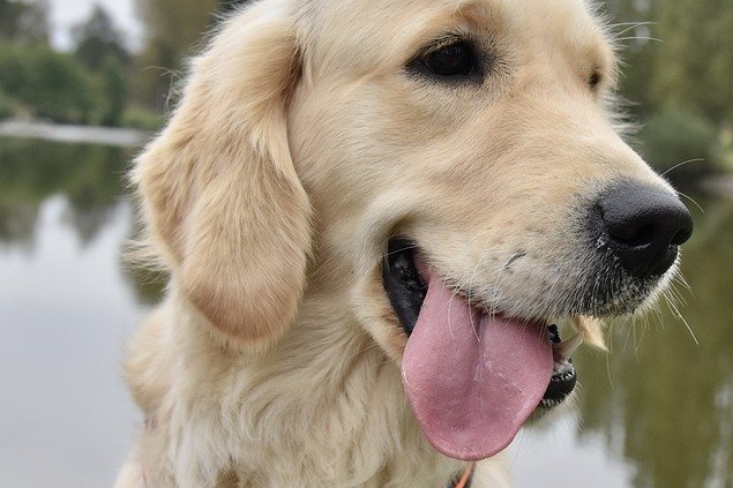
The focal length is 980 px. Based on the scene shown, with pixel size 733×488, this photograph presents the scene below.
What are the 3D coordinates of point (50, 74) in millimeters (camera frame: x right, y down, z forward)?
(-23470, -12775, 75184)

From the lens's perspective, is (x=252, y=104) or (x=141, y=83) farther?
(x=141, y=83)

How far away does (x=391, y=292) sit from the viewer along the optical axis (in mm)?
2110

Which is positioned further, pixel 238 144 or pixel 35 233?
pixel 35 233

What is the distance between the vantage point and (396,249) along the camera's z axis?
6.95 feet

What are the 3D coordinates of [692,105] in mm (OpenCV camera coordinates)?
(15187, -6452, 43999)

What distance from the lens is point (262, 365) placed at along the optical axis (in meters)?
2.16

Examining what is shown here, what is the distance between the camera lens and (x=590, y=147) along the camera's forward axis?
1.95 metres

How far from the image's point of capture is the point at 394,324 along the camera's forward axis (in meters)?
2.08

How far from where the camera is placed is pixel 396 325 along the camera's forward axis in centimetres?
208

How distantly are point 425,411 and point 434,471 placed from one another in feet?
1.05

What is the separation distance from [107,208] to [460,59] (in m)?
19.6

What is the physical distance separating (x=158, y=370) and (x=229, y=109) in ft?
2.21

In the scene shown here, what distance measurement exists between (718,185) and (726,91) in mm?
6421

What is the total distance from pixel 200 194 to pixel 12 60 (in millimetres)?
76773

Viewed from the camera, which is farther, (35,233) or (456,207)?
(35,233)

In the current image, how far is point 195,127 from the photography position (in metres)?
2.23

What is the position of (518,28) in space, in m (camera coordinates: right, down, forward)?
(0.35, -0.49, 2.18)

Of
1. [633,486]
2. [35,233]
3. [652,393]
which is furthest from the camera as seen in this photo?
[35,233]

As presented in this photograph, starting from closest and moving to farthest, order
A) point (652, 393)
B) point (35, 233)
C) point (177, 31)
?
point (652, 393)
point (35, 233)
point (177, 31)

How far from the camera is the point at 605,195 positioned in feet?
6.01

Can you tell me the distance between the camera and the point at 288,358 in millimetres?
2175

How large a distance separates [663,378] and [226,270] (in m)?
8.44
